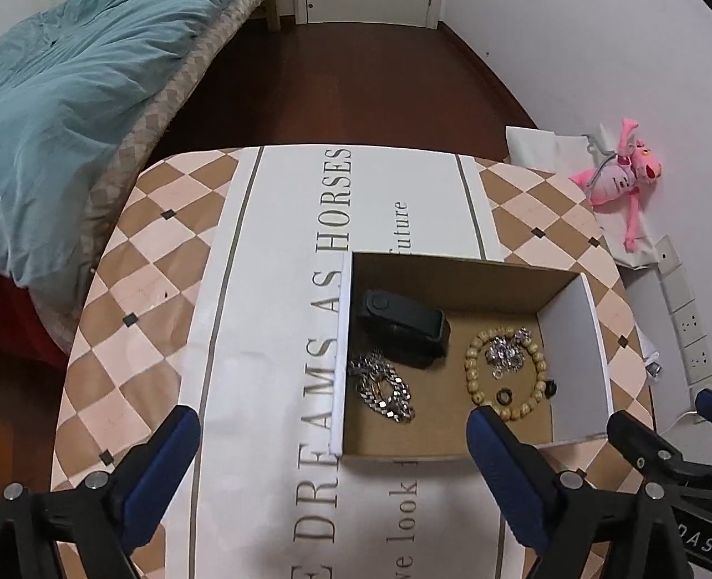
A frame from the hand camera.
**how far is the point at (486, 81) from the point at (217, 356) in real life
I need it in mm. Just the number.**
1751

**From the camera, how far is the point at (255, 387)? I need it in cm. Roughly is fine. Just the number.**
23

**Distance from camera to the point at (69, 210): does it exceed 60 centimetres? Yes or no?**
No.

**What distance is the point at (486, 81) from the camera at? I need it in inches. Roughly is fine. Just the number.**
54

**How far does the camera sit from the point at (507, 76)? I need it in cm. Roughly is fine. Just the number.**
121

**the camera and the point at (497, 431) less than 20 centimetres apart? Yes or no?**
Yes.

